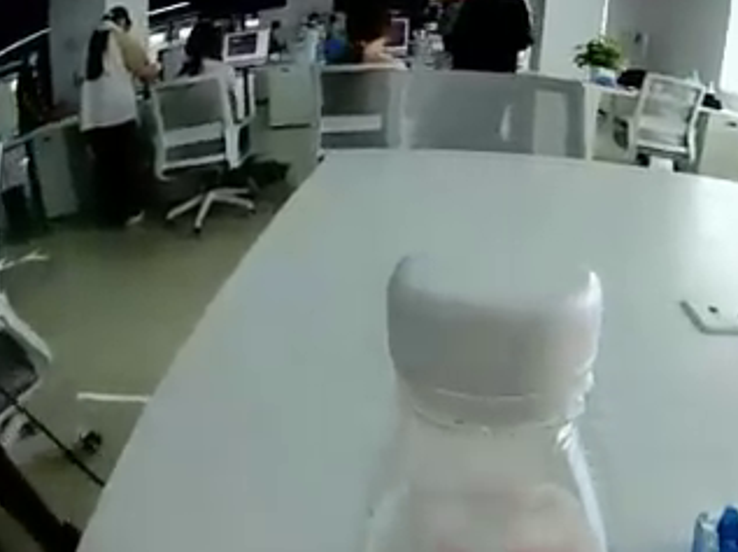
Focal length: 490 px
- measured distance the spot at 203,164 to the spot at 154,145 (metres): 0.34
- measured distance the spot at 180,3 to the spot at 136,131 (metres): 1.27
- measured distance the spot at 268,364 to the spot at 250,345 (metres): 0.03
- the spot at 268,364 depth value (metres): 0.35
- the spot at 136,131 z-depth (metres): 2.70
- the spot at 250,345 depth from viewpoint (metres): 0.38
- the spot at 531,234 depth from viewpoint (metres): 0.54
